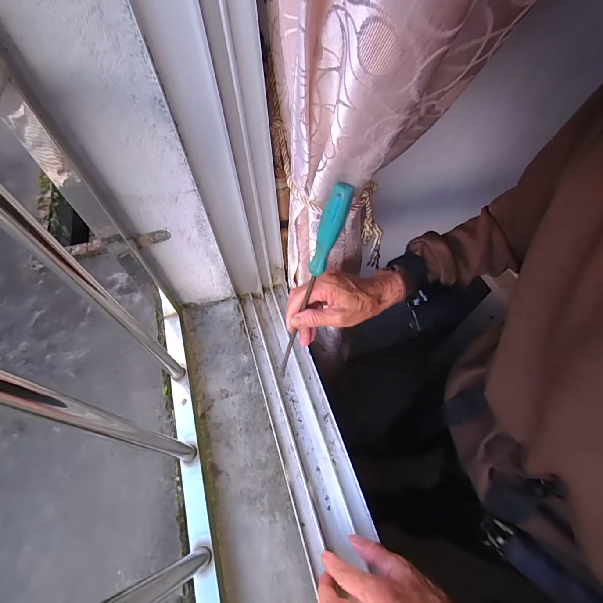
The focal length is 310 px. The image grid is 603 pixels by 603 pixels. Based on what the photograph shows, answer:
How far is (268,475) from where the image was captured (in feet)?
1.361

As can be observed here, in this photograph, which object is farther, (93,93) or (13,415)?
(13,415)

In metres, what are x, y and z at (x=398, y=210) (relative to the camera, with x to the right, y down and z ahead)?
(0.217, -0.203, 0.686)

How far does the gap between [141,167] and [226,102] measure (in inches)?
4.72

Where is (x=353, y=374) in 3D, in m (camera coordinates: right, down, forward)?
(0.218, 0.302, 1.277)

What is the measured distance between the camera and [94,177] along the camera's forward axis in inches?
12.74

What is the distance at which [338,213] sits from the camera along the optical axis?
284mm

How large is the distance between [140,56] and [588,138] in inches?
14.00

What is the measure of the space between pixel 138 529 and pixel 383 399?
5.878 ft

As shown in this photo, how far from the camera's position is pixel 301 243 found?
0.415 m

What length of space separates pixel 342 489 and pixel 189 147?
42.5 centimetres

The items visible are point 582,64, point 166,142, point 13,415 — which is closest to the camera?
point 166,142

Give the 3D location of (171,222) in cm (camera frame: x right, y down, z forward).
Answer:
(-16.8, -10.2, 39.7)

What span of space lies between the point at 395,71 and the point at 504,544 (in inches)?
18.12

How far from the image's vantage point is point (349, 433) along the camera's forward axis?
120.4 cm

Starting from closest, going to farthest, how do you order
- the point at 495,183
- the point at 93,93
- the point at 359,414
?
the point at 93,93
the point at 495,183
the point at 359,414

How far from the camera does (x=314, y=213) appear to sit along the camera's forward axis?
348 mm

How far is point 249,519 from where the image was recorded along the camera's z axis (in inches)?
15.44

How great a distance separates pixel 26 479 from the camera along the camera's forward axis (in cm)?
203.7

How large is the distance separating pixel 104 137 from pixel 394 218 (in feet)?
1.876

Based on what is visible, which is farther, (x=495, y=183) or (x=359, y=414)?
(x=359, y=414)

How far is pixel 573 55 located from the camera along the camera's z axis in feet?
1.552
